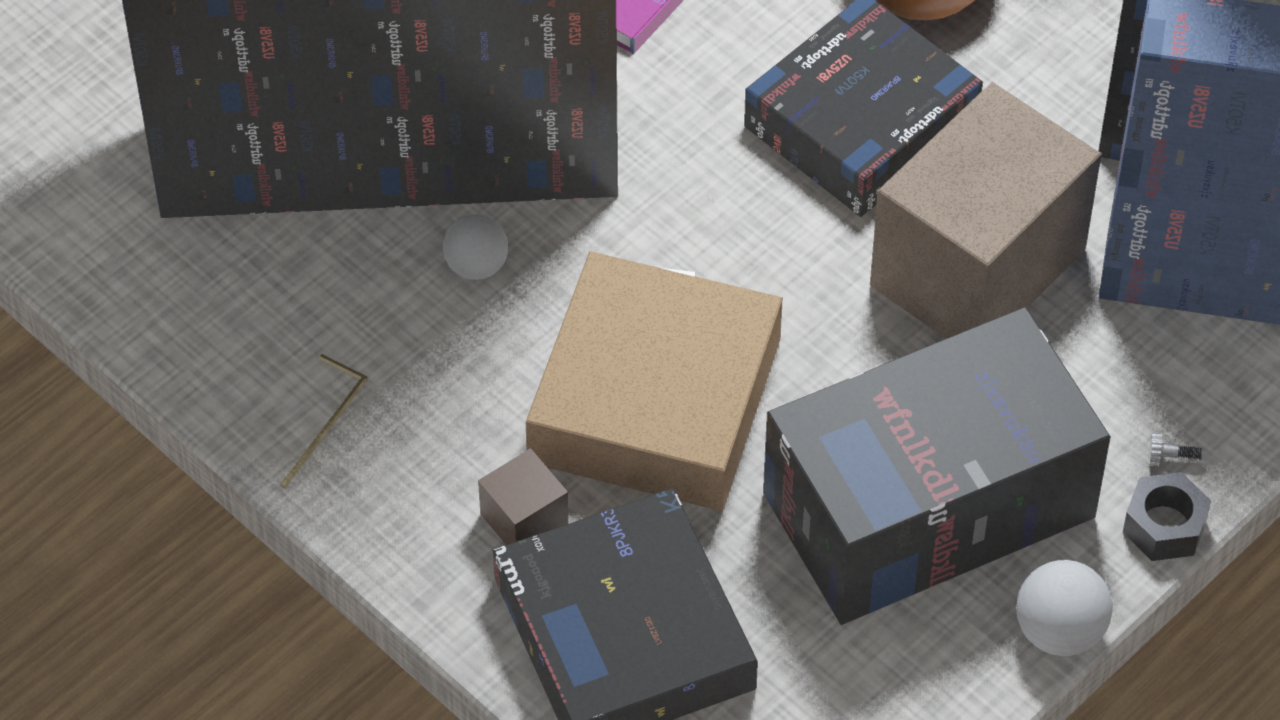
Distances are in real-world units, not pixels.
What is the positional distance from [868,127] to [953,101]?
42 millimetres

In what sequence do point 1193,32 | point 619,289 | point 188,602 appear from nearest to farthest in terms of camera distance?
point 1193,32, point 619,289, point 188,602

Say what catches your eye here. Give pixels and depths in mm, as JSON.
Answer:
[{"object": "nut", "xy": [1172, 497], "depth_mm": 1613}, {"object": "box", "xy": [934, 464], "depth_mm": 1554}]

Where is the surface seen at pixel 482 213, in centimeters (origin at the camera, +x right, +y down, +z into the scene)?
(-7.1, -6.6, 170.8)

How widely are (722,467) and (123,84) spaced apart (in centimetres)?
36.2

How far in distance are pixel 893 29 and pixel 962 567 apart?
0.905 feet

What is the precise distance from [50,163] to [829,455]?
0.408 meters

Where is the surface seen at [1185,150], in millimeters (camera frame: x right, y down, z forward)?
(229, -88, 1583)

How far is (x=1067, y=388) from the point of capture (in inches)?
62.02

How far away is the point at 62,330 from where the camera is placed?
167.3 centimetres

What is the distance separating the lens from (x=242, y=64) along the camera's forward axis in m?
1.618

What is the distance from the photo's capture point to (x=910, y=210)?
63.75 inches

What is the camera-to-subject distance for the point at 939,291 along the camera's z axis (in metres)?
1.645

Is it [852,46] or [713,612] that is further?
[852,46]

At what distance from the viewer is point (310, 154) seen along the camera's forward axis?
1673mm

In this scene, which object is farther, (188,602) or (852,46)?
(188,602)

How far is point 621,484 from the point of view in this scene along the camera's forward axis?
63.93 inches

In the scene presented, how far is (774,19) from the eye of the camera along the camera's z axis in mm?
1772
